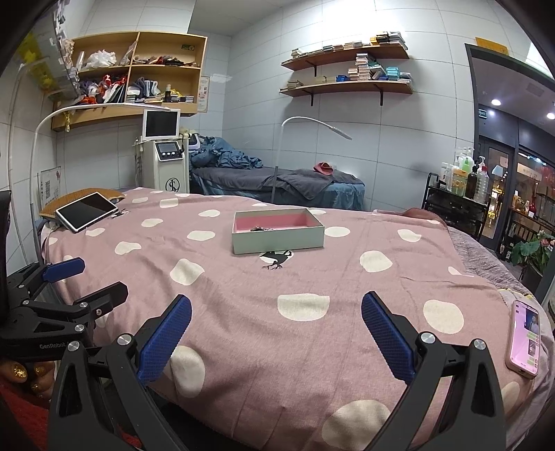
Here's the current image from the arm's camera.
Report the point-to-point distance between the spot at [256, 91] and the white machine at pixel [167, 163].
Roughly 1.54 metres
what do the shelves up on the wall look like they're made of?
they look like they're made of wood.
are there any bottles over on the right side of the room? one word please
yes
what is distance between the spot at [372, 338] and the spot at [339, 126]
Roughly 1.77 metres
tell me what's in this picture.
a room with a big surface covered in pink cloth with pale spots, an open box and a tablet on it, cluttered shelves on the walls and black gripper parts in the foreground.
